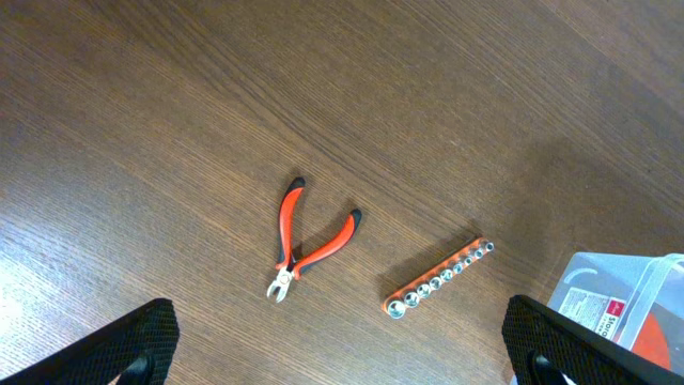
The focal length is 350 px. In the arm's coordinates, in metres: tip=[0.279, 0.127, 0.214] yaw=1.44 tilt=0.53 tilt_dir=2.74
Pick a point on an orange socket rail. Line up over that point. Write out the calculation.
Orange socket rail: pixel (460, 256)
Where the gripper would land: (303, 243)
Gap right in the image ≈ 0.150 m
Gap up in the image ≈ -0.013 m
Image right, in the arm's axes = (cos(yaw), sin(yaw)) = (cos(1.44), sin(1.44)) = (0.130, 0.991)
Image up, in the arm's axes = (-sin(yaw), cos(yaw)) = (-0.991, 0.130)
Move = gap right × image right + gap up × image up = 0.150 × (0.130, 0.991) + (-0.013) × (-0.991, 0.130) = (0.032, 0.147) m
New position = tip + move = (0.279, 0.127) + (0.032, 0.147) = (0.311, 0.274) m
Distance to move = √(0.032² + 0.147²) = 0.150 m
Lined up already (within 0.02 m)? 0.150 ≥ 0.02, so no
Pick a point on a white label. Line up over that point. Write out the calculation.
White label: pixel (594, 309)
Where the gripper would land: (303, 243)
Gap right in the image ≈ 0.249 m
Gap up in the image ≈ -0.054 m
Image right, in the arm's axes = (cos(yaw), sin(yaw)) = (cos(1.44), sin(1.44)) = (0.130, 0.991)
Image up, in the arm's axes = (-sin(yaw), cos(yaw)) = (-0.991, 0.130)
Move = gap right × image right + gap up × image up = 0.249 × (0.130, 0.991) + (-0.054) × (-0.991, 0.130) = (0.086, 0.240) m
New position = tip + move = (0.279, 0.127) + (0.086, 0.240) = (0.365, 0.367) m
Distance to move = √(0.086² + 0.240²) = 0.255 m
Lined up already (within 0.02 m)? 0.255 ≥ 0.02, so no
